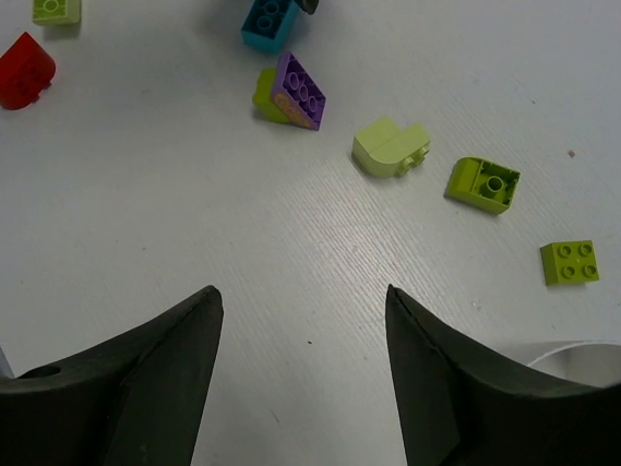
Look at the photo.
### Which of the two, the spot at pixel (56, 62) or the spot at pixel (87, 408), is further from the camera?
The spot at pixel (56, 62).

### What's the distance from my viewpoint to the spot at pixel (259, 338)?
About 33.2cm.

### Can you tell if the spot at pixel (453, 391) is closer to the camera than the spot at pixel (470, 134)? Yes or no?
Yes.

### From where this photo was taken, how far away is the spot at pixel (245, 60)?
About 39.4cm.

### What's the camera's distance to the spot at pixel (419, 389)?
About 10.0cm.

